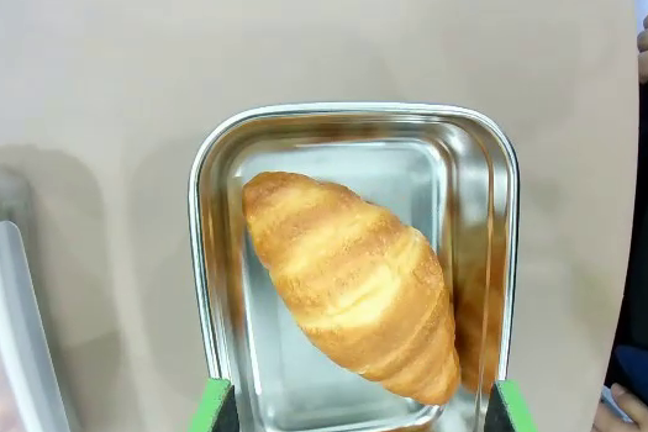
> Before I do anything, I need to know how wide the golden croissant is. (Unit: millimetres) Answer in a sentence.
I'd say 65 millimetres.
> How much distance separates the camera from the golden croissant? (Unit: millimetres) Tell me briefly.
Looks like 177 millimetres.
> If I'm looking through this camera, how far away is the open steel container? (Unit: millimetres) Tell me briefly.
About 165 millimetres.
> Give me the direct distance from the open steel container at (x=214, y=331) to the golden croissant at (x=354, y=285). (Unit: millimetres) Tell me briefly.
Around 58 millimetres.
